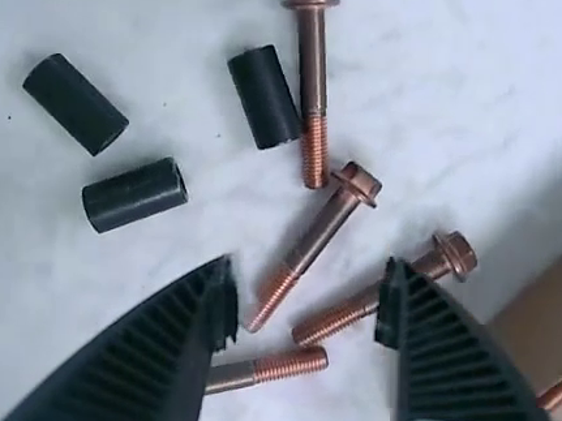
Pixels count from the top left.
* **point (x=269, y=120) observed depth:** 8 in
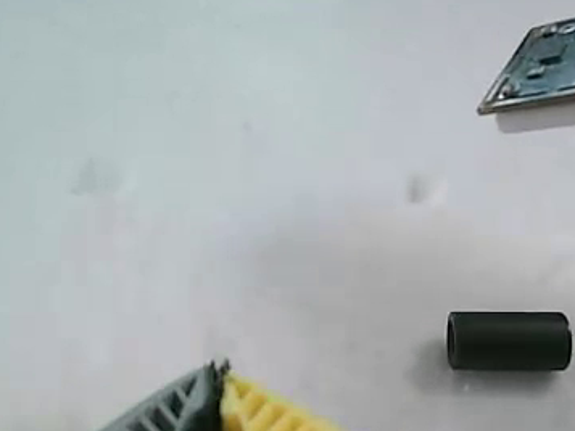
* **point (x=432, y=68) observed depth:** 14 in
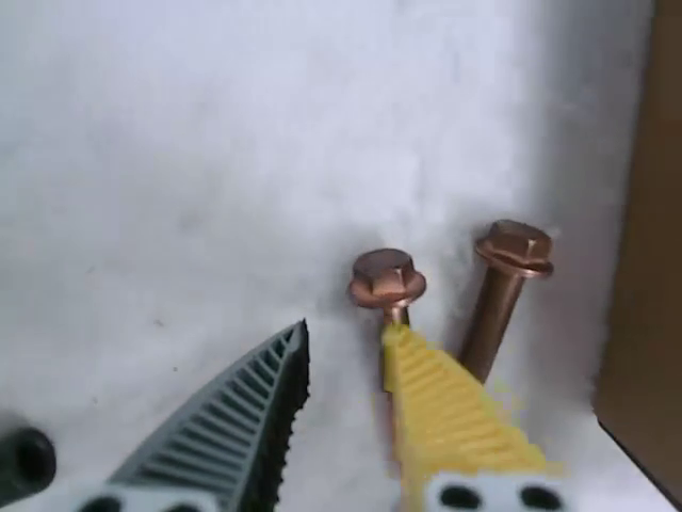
* **point (x=166, y=53) observed depth:** 5 in
